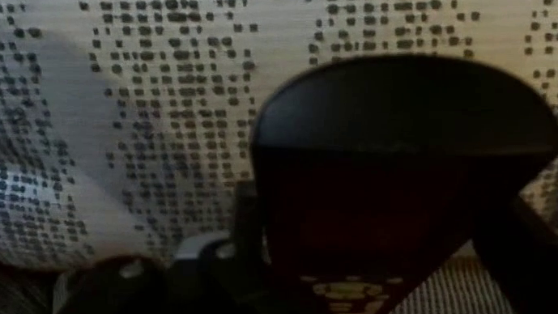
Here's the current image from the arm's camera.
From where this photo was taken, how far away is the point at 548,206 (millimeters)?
380 millimeters
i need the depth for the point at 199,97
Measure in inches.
12.8 inches
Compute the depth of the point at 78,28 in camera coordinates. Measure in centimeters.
31.3 centimeters
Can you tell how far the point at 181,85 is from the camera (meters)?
0.321 meters
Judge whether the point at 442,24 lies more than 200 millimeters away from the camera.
Yep
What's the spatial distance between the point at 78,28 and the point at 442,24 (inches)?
7.6 inches
